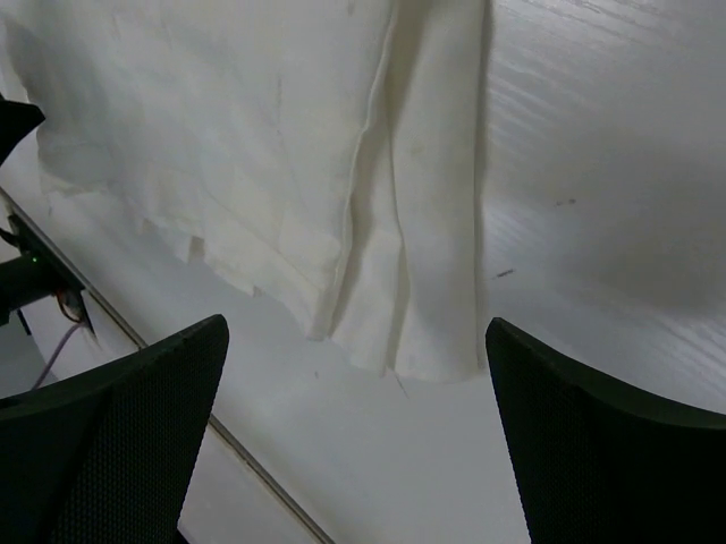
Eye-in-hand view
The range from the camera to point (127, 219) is 0.371 metres.
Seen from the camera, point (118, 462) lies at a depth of 0.087 metres.
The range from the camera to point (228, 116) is 0.219 metres.
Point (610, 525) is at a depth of 0.073 metres.
